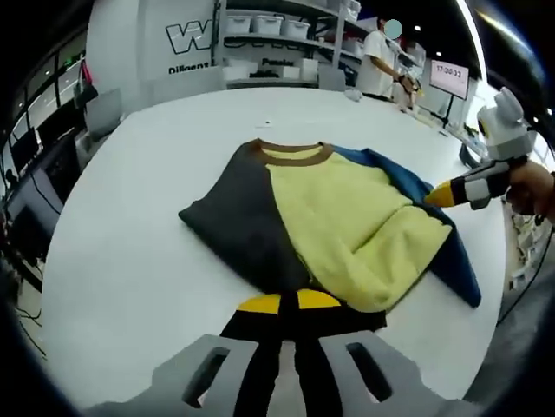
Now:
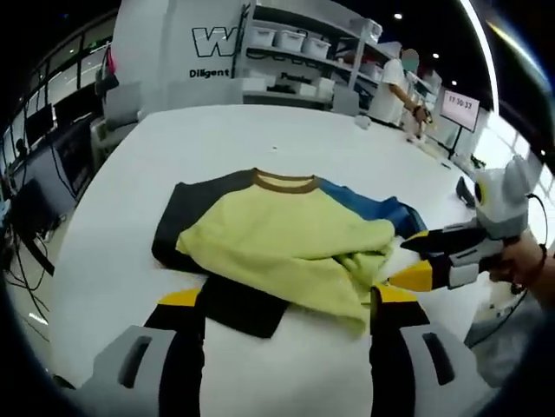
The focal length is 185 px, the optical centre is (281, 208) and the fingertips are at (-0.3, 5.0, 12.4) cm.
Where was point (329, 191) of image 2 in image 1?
[349, 156]
